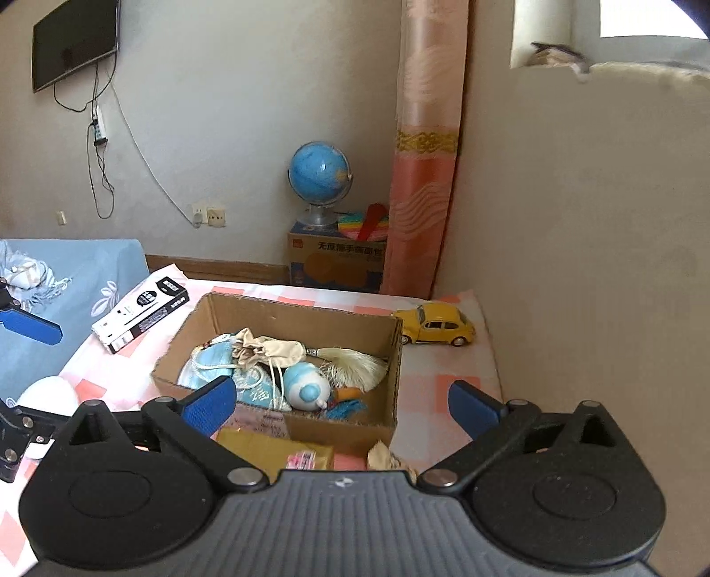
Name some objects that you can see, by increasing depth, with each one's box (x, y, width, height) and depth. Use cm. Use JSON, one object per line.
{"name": "yellow box", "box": [217, 427, 118, 55], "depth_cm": 22.7}
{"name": "blue and white ball", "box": [283, 362, 48, 49], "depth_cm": 29.9}
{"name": "light blue cloth pouch", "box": [233, 364, 59, 48], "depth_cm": 30.8}
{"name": "beige drawstring pouch", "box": [232, 328, 74, 40], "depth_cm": 31.4}
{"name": "light blue cloth pouch", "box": [177, 340, 58, 50], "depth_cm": 32.2}
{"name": "white bristle brush", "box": [307, 348, 80, 44], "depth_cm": 35.4}
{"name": "open cardboard box", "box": [152, 293, 250, 164], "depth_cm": 38.4}
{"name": "yellow toy car", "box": [393, 302, 82, 44], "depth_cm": 39.8}
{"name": "white and black box", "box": [92, 277, 97, 77], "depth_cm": 43.3}
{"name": "pink curtain", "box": [381, 0, 88, 298], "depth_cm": 51.0}
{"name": "blue globe", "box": [288, 142, 64, 64], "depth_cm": 96.4}

